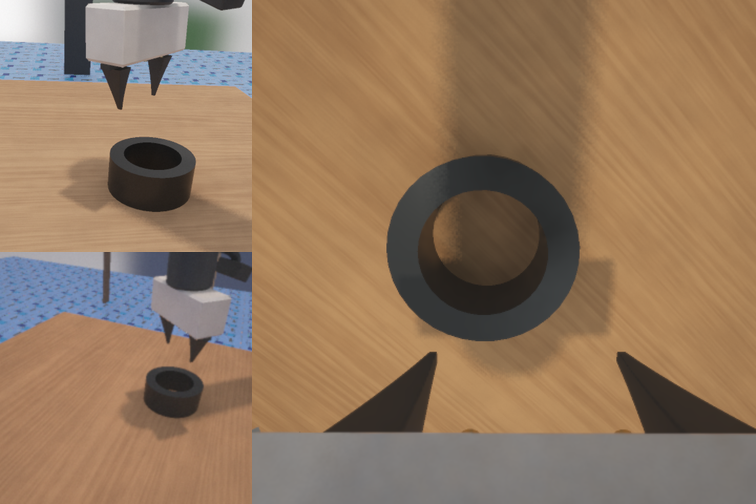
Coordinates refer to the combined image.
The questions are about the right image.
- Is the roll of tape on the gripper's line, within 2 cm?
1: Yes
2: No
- 2
